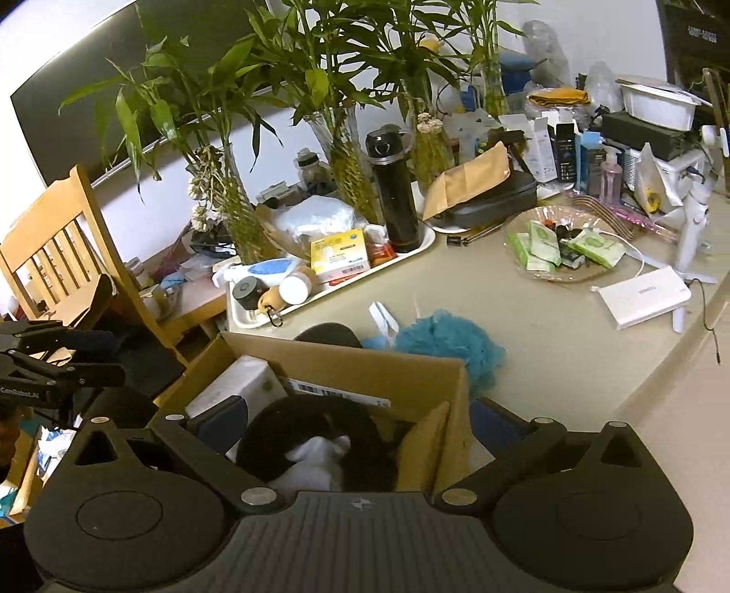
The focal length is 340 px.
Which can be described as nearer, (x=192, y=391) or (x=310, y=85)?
(x=192, y=391)

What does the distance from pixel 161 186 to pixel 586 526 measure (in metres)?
1.256

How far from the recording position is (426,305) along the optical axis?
0.518 m

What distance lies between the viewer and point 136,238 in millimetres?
1010

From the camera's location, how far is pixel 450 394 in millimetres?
254

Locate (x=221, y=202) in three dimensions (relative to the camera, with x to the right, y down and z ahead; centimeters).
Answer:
(-26.9, -22.2, 60.2)

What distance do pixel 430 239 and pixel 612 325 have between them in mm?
359

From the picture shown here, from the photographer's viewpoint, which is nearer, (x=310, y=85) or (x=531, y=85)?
(x=310, y=85)

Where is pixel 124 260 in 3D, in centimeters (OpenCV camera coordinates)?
(-85.7, -20.3, 102.0)

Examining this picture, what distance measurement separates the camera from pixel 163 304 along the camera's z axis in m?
0.883

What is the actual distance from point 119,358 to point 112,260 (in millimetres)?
217

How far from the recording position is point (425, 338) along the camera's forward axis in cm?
35.8

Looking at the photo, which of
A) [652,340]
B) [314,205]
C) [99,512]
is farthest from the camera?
[314,205]

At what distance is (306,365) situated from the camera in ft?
0.995

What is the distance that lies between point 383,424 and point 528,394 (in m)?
0.189

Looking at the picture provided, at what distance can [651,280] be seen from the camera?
37.0 cm

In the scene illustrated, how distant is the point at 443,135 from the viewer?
682mm

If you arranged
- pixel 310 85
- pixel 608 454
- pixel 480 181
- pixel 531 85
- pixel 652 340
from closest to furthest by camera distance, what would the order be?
pixel 608 454 < pixel 652 340 < pixel 310 85 < pixel 480 181 < pixel 531 85

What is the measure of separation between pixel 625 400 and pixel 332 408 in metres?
0.343

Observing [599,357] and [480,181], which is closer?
[599,357]

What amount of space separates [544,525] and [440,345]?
0.299 m

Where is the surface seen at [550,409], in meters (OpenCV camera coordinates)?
(0.219, 0.107, 0.340)

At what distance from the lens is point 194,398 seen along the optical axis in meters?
0.293
